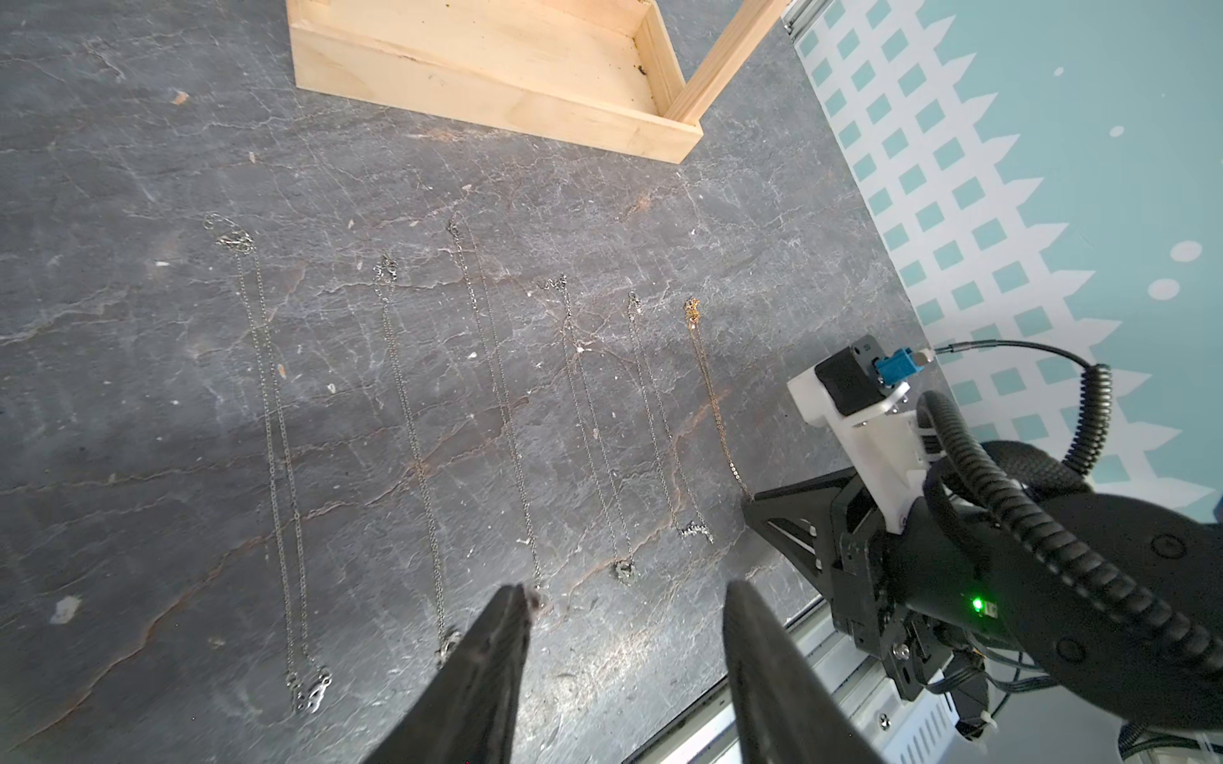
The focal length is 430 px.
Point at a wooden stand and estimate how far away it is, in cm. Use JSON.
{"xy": [567, 70], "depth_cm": 37.3}
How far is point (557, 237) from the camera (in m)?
0.312
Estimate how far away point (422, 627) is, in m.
0.198
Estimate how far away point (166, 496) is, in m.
0.170
